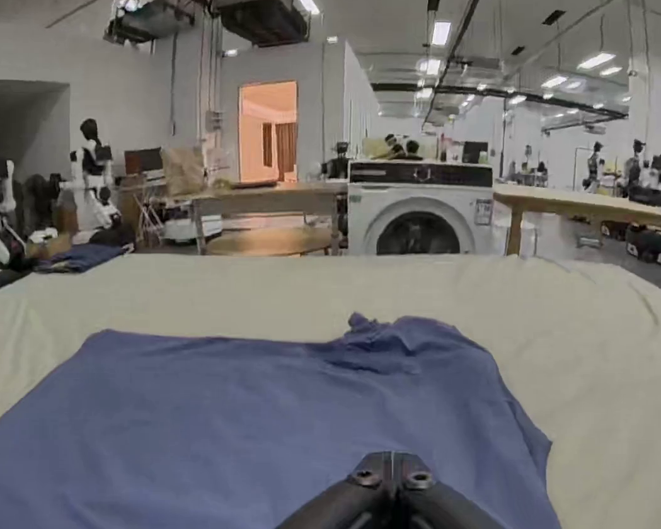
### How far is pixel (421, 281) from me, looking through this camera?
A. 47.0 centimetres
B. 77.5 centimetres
B

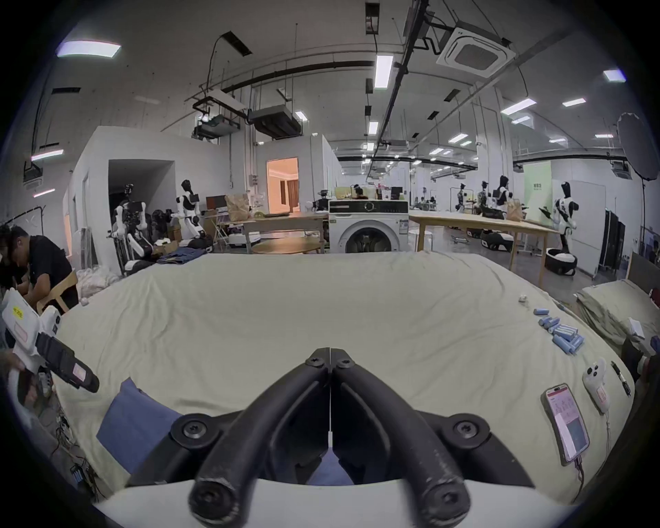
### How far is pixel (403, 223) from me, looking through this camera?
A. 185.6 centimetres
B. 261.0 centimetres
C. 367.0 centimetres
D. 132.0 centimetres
D

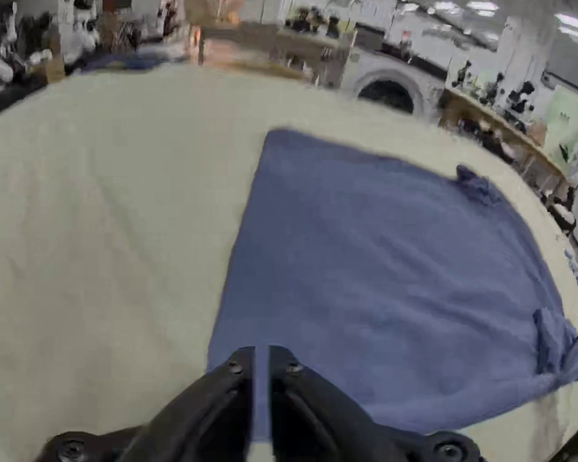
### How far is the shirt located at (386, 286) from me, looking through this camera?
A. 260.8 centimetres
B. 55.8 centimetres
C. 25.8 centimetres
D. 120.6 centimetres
C

